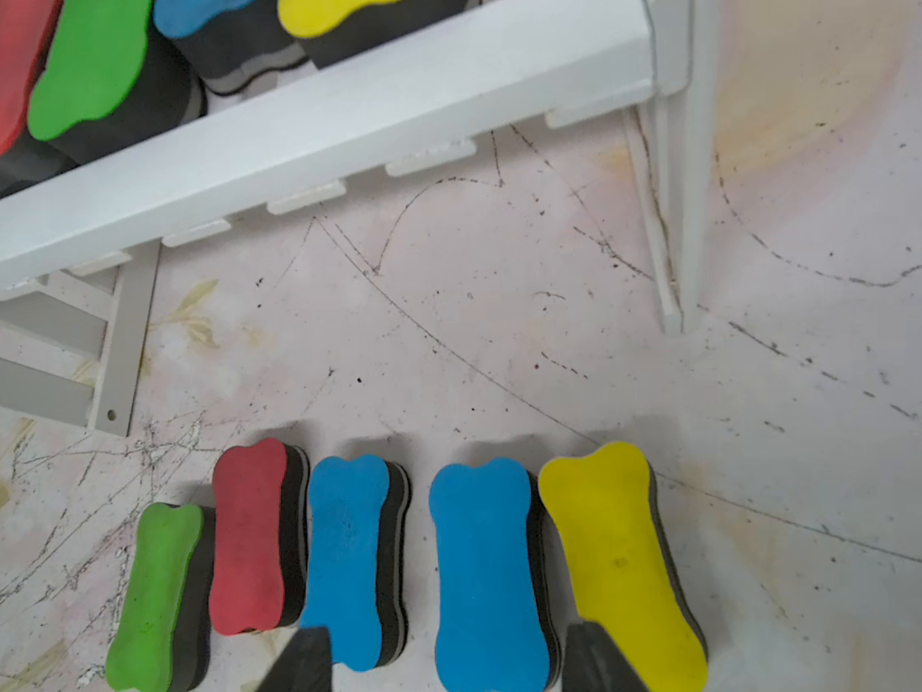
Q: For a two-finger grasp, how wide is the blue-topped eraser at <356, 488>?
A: 3.6 cm.
